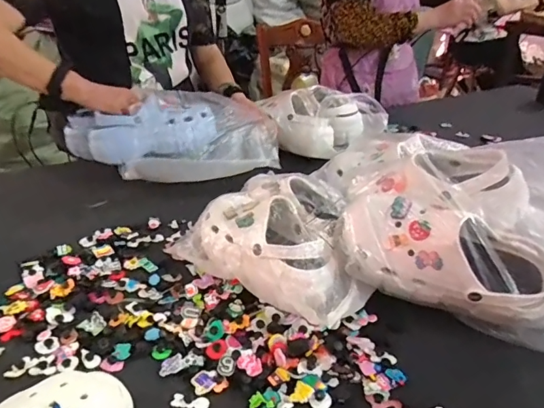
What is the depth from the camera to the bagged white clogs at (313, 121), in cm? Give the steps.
Edges: (261, 110), (385, 110)
Actual size across the view ~ 30.6 cm
Size in the image = 385 - 261 = 124 px
Focal length ~ 450 px
Distance = focal length * actual size / size in the image = 450 * 30.6 / 124 = 111.0 cm
